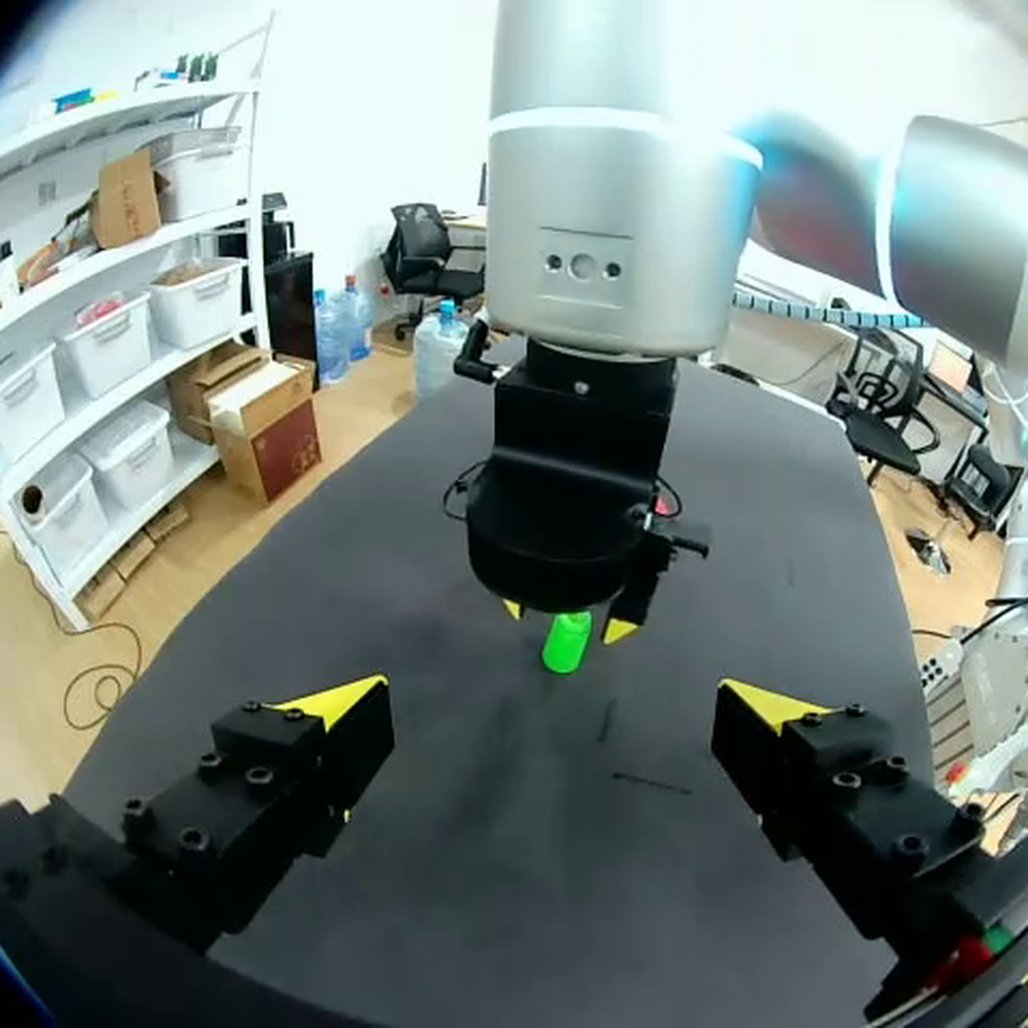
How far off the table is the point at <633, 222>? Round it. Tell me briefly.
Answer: It's 0.29 m up.
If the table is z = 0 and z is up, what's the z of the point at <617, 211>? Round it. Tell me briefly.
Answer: It's 0.29 m up.
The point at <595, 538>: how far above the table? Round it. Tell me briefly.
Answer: It's 0.19 m up.
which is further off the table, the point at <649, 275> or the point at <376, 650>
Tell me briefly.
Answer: The point at <649, 275> is higher.
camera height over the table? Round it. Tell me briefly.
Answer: The camera is at 0.30 m.
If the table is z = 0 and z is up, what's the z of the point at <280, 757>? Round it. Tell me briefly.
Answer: Its height is 0.22 m.
